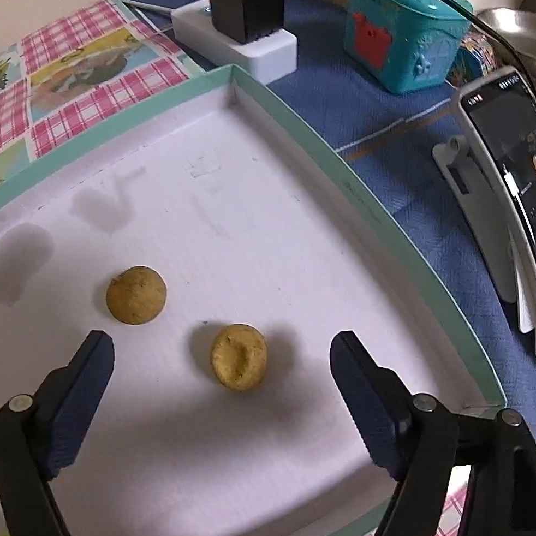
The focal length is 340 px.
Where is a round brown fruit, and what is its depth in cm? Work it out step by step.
Pixel: (137, 291)
Edges: (123, 273), (150, 320)
Span in the image = √((150 - 123)² + (320 - 273)²) = 54 px
True span ≈ 2.3 cm
Distance from the camera = focal length × true span / span in the image = 340 × 2.3 / 54 = 14.5 cm
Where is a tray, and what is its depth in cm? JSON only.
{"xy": [207, 183], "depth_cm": 17.7}
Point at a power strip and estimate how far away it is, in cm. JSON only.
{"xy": [268, 57], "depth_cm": 19.9}
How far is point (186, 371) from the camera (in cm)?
13.7
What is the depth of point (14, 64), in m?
0.290
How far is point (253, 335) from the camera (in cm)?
12.1
